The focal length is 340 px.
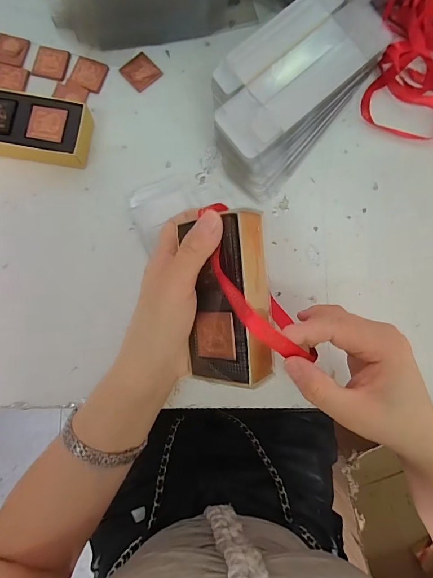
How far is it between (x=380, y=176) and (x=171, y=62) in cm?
25.8

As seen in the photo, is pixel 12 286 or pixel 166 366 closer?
pixel 166 366

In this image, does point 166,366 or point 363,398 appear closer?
point 363,398

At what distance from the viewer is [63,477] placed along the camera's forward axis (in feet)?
0.838

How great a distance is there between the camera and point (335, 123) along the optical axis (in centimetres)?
37.5

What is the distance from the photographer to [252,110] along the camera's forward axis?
1.054 feet

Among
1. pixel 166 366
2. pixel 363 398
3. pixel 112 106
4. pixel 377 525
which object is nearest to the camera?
pixel 363 398

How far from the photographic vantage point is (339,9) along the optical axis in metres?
0.336

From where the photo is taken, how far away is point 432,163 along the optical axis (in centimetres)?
37.0

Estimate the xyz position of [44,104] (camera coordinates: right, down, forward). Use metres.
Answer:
(-0.165, -0.177, 0.329)

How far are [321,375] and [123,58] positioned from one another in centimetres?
37.9

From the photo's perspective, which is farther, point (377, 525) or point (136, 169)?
point (377, 525)

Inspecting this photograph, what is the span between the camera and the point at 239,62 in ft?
1.063

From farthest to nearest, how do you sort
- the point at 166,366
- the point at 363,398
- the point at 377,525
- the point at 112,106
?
the point at 377,525
the point at 112,106
the point at 166,366
the point at 363,398

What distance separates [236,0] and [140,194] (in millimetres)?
247

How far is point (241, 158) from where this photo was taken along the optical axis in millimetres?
329

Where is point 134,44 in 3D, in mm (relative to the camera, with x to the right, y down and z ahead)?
(-90, -267, 374)

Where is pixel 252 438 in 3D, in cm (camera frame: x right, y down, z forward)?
(5.0, 20.7, 47.5)

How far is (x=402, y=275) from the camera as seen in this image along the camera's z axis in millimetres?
354

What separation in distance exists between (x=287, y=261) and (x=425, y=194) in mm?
168

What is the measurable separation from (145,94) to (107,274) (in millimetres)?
197

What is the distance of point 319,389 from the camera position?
0.212 m

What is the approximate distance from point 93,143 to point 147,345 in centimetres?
24.6
